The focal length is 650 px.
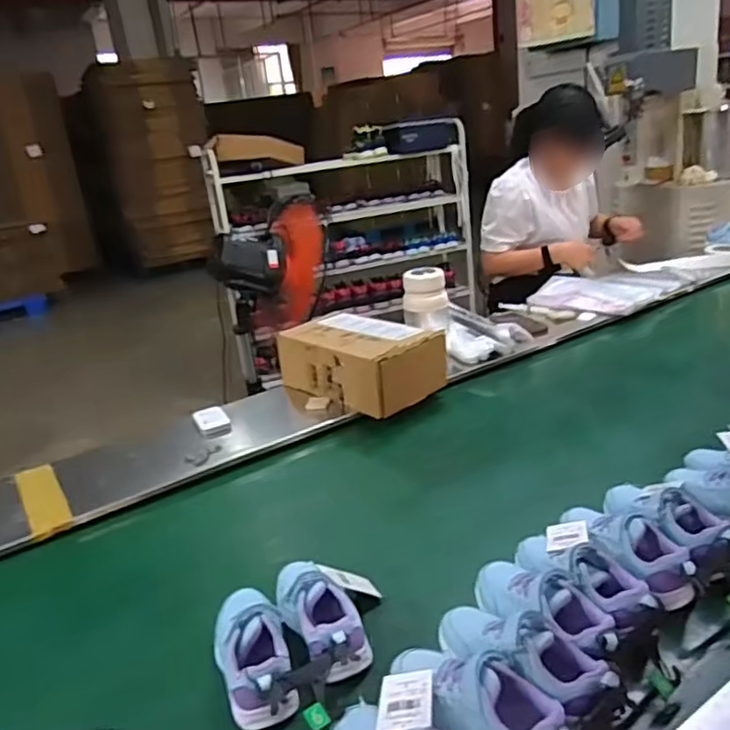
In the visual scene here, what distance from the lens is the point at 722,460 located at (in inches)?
35.53

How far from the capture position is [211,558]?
1.08 metres

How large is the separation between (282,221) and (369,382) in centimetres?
81.8

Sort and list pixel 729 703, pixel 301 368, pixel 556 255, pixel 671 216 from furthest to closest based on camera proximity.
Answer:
1. pixel 671 216
2. pixel 556 255
3. pixel 301 368
4. pixel 729 703

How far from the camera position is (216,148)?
247.8 centimetres

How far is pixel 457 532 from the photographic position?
1120 millimetres

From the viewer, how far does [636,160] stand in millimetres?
2380

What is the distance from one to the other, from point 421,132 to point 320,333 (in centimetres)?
174.2

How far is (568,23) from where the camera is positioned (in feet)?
8.38

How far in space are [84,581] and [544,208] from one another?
153.9cm

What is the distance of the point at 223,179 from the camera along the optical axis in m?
2.56

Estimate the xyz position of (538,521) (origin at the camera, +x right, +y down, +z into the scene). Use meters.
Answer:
(0.290, 0.261, 1.084)

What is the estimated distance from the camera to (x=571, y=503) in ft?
3.51

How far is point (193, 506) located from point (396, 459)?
36.3 centimetres

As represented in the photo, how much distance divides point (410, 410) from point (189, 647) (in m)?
0.56

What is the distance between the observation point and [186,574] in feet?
3.48

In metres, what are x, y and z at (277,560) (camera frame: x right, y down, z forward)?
(-0.148, 0.333, 1.104)

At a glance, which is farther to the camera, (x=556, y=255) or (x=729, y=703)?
(x=556, y=255)

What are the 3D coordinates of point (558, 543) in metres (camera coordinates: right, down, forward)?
(0.234, 0.215, 0.784)

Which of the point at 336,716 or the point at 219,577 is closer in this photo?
the point at 336,716

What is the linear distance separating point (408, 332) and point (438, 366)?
9.3 cm

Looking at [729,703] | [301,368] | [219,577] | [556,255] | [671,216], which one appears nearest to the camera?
[729,703]

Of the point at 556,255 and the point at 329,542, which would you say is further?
the point at 556,255
